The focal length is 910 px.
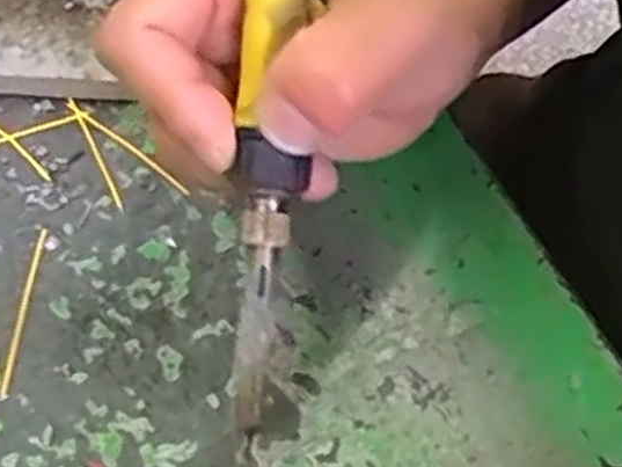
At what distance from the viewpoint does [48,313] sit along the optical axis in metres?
0.252

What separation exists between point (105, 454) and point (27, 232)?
74 millimetres

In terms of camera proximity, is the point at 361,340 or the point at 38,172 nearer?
the point at 361,340

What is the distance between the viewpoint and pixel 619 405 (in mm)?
245

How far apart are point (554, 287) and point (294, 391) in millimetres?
80

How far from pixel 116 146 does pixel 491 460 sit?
14.5 cm

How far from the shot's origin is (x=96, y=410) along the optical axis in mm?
238

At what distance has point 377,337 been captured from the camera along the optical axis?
0.252m

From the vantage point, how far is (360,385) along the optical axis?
245 millimetres

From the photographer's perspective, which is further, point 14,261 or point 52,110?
point 52,110

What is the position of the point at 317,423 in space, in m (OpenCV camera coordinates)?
(0.002, 0.049, 0.239)

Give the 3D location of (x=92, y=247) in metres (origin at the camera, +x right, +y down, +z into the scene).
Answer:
(-0.065, 0.004, 0.266)

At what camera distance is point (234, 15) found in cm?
22.2

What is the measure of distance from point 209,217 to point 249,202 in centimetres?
6.1

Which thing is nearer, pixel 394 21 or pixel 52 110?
pixel 394 21

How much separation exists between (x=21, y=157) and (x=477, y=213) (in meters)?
0.143

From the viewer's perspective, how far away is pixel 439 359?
0.250m

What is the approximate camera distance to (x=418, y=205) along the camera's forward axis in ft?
0.908

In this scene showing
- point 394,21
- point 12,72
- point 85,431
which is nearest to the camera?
point 394,21

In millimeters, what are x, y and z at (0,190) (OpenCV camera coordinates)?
(-96, -13, 274)

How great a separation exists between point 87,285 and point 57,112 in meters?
0.067

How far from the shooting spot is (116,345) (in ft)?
0.815

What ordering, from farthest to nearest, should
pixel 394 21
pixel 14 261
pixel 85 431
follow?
pixel 14 261 → pixel 85 431 → pixel 394 21
